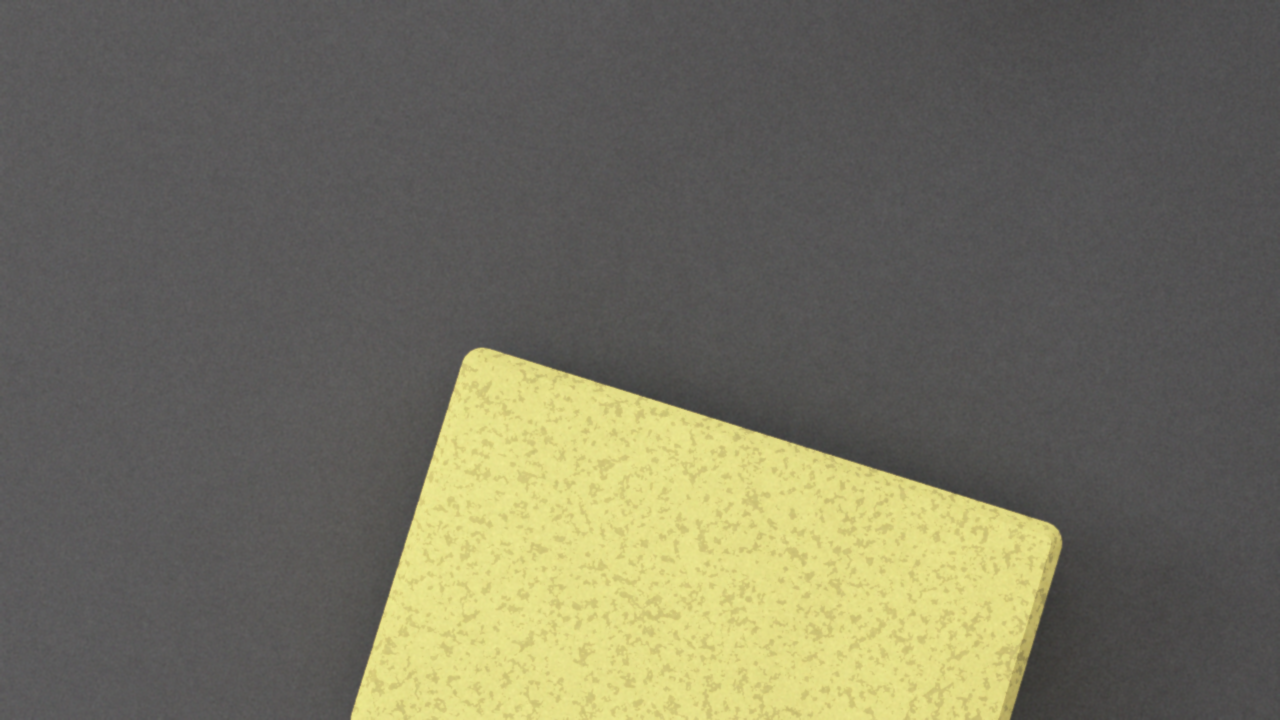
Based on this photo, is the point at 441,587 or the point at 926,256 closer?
the point at 441,587

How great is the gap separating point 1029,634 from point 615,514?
67 mm

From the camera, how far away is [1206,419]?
1.439 ft

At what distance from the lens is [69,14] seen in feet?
1.447

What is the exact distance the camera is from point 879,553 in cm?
41.1

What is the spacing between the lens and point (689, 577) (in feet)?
1.347

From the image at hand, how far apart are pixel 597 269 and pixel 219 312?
0.063 meters

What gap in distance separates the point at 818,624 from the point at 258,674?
9.4 cm

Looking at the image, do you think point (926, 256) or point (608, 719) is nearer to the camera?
point (608, 719)

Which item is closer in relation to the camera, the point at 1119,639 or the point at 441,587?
the point at 441,587

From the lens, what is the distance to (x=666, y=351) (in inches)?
17.27

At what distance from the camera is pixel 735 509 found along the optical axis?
41.1cm

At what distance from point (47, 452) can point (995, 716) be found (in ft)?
0.524

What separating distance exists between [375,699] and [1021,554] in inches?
4.02

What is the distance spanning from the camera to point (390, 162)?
44.0 centimetres

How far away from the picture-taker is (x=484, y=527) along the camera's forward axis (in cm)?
41.1

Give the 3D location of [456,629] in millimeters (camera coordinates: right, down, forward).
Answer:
(-28, 42, 410)

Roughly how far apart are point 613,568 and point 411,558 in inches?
1.23

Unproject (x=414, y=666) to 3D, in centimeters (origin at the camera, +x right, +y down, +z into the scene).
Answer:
(-3.5, 4.7, 41.0)

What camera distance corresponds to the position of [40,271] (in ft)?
1.440

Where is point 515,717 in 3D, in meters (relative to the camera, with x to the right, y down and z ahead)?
(-0.019, 0.055, 0.409)
